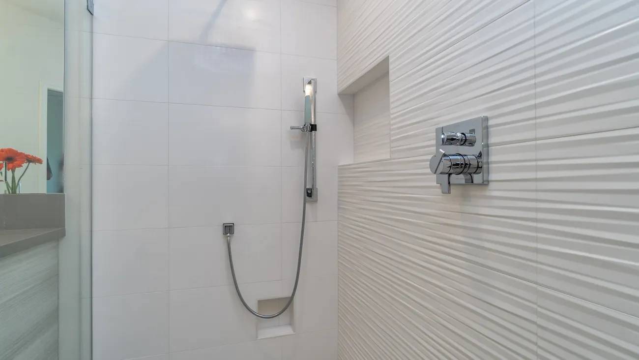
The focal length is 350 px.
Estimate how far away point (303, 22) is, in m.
1.809
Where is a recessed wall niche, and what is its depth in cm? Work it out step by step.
Location: (371, 114)
Endpoints: (368, 160), (375, 65)
Apparent size = √((375 - 368)² + (160 - 65)²) = 95 px
Real size ≈ 45.3 cm
Distance from the camera = focal length × real size / apparent size = 350 × 45.3 / 95 = 166.9 cm
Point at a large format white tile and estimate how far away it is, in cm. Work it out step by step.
Location: (223, 195)
Endpoints: (168, 195), (280, 194)
Apparent size = √((280 - 168)² + (195 - 194)²) = 112 px
Real size ≈ 53.0 cm
Distance from the camera = focal length × real size / apparent size = 350 × 53.0 / 112 = 165.6 cm
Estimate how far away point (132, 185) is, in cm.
156.7
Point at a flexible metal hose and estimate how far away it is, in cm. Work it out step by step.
Location: (299, 255)
Endpoints: (254, 315), (309, 132)
Apparent size = √((309 - 254)² + (315 - 132)²) = 191 px
Real size ≈ 93.0 cm
Distance from the camera = focal length × real size / apparent size = 350 × 93.0 / 191 = 170.4 cm
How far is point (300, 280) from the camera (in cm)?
177.8
